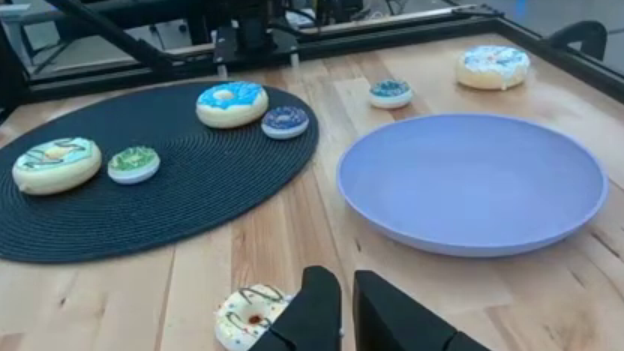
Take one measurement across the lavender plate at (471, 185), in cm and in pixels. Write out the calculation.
Physical size ≈ 18.6 cm
Edge pixels: (339, 185), (606, 185)
Size in pixels = 606 - 339 = 267 px
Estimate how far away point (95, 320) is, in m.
0.32
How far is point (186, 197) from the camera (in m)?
0.43
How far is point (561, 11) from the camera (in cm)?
319.9
